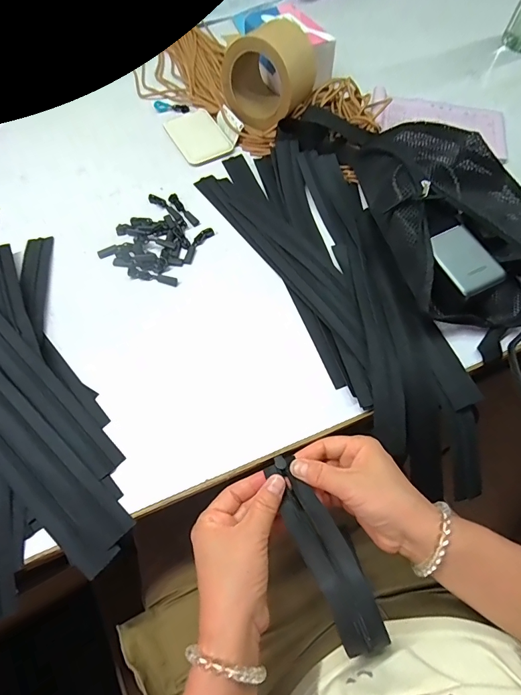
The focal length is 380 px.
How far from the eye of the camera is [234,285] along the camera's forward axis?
0.44 meters

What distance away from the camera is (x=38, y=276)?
0.42m

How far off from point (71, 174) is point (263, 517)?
50.3 centimetres

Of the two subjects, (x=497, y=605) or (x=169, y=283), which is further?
(x=169, y=283)

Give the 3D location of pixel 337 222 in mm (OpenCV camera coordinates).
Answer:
(95, -153, 466)

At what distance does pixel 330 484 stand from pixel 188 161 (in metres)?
0.45

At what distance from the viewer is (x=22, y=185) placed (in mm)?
506

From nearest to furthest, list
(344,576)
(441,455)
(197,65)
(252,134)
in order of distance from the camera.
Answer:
(344,576), (441,455), (252,134), (197,65)

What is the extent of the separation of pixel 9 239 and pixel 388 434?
0.48 meters

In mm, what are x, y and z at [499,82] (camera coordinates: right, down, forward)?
(416, -460, 658)

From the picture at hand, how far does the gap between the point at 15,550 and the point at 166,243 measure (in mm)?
332

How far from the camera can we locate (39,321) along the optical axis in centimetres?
40.2

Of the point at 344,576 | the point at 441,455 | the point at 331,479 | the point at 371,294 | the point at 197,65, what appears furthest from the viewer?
the point at 197,65

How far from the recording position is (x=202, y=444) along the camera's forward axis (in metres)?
0.36

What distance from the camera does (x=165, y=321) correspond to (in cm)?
41.5

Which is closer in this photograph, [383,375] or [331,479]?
[331,479]

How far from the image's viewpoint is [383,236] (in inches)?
17.82

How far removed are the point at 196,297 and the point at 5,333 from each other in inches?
7.54

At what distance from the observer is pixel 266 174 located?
495 mm

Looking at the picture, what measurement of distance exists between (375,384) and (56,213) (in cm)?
43.9

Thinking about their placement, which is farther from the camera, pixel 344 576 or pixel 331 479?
pixel 331 479

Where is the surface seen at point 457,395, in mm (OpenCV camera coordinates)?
(191, 46, 366)

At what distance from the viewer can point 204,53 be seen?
0.61 meters
